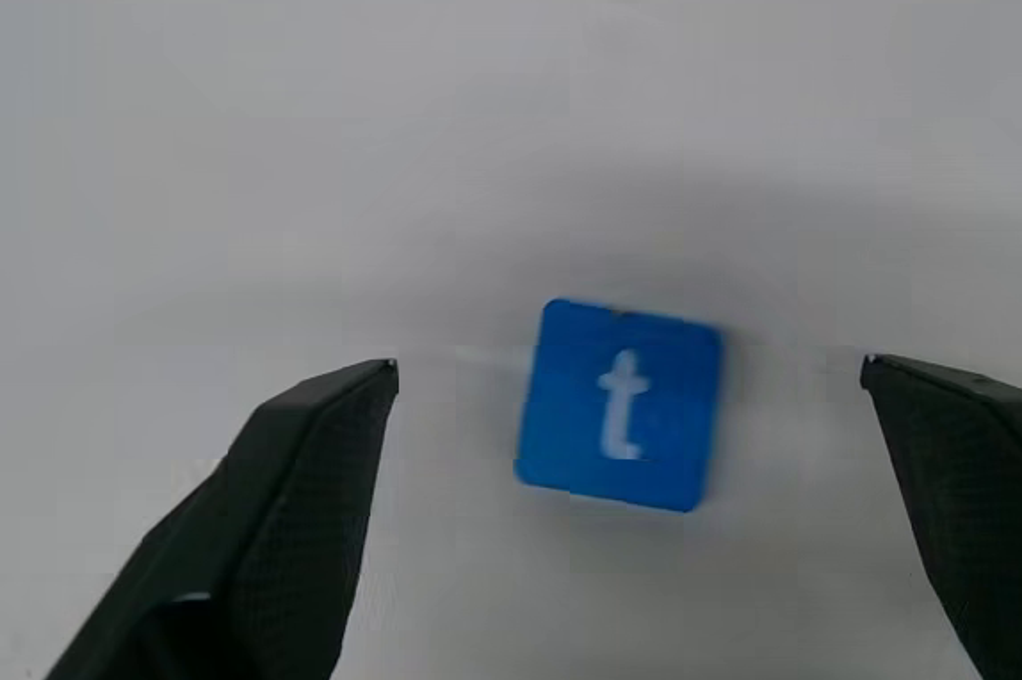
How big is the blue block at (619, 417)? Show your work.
Actual size ≈ 3.1 cm
Endpoints: (606, 496), (637, 314)
Apparent size = √((637 - 606)² + (496 - 314)²) = 185 px
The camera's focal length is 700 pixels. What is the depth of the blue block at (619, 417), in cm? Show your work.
Distance = focal length · actual size / apparent size = 700 · 3.1 / 185 = 11.7 cm
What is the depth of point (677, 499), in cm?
11.5
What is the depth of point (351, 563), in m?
0.081
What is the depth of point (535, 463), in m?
0.116
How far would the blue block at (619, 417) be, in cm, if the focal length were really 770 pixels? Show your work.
Distance = focal length · actual size / apparent size = 770 · 3.1 / 185 = 12.9 cm
